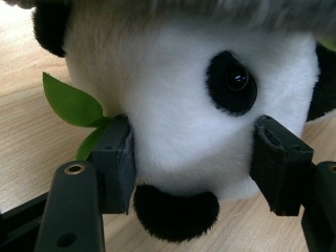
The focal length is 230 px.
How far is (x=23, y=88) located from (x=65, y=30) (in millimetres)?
68

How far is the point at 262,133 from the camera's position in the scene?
0.255ft

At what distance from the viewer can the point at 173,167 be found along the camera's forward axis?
0.08 metres

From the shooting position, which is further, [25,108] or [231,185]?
[25,108]

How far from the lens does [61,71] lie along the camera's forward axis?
16.4 cm

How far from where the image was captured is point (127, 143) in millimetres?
77

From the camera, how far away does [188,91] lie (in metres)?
0.08

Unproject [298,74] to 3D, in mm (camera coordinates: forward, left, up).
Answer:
(89, -51, 20)

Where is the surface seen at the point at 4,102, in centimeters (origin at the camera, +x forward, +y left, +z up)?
(14.3, 10.3, 1.5)

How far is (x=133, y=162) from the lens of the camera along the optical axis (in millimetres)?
86

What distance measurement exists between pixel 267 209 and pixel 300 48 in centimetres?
11.9

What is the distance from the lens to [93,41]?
3.77 inches

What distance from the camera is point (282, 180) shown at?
0.07 m

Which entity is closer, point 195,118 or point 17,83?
point 195,118

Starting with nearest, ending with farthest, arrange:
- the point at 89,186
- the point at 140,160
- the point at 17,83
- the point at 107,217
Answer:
1. the point at 89,186
2. the point at 140,160
3. the point at 107,217
4. the point at 17,83

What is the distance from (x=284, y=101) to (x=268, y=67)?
0.052 ft

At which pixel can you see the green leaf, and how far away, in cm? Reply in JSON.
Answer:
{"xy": [71, 103], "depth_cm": 10.5}
